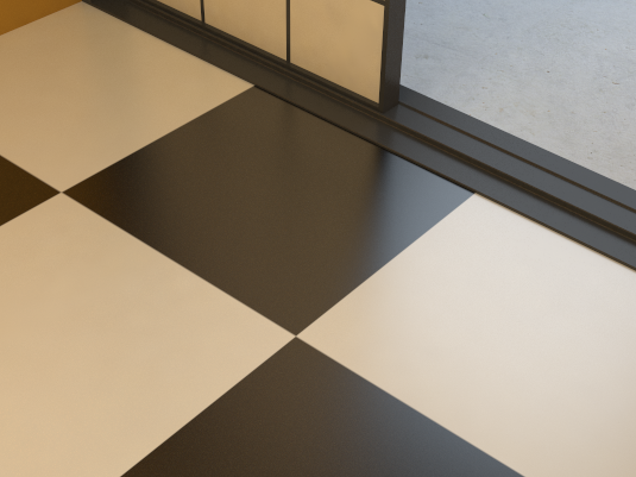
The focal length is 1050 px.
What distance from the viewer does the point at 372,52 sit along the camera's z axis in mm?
2455

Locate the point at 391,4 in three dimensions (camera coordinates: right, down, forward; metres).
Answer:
(0.16, -0.52, 2.33)

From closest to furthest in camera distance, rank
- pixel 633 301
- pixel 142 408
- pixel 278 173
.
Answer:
pixel 142 408 → pixel 633 301 → pixel 278 173

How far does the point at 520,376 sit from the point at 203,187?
32.5 inches

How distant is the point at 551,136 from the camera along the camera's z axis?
2.72 metres

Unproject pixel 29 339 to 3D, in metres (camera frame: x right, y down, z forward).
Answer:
(-0.52, 0.18, 1.93)

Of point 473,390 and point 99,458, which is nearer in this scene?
point 99,458

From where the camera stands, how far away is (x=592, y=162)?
263cm

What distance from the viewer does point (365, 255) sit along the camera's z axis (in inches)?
83.8

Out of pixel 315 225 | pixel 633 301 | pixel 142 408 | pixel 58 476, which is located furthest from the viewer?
pixel 315 225

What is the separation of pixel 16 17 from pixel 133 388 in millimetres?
1354

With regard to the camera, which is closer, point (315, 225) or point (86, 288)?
point (86, 288)

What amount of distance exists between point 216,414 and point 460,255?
2.07 feet

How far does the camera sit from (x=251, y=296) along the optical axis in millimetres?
2028

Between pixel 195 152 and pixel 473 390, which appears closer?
pixel 473 390

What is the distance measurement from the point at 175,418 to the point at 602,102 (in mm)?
1619

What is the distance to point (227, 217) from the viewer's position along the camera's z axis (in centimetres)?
222

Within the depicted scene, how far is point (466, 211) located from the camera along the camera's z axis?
2.25m

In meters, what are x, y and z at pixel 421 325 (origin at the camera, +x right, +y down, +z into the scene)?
(0.20, 0.16, 1.97)

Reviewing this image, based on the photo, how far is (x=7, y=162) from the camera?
236cm

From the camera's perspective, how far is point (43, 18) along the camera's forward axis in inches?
113

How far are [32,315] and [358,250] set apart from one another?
2.10 ft

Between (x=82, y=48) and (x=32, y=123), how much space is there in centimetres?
36
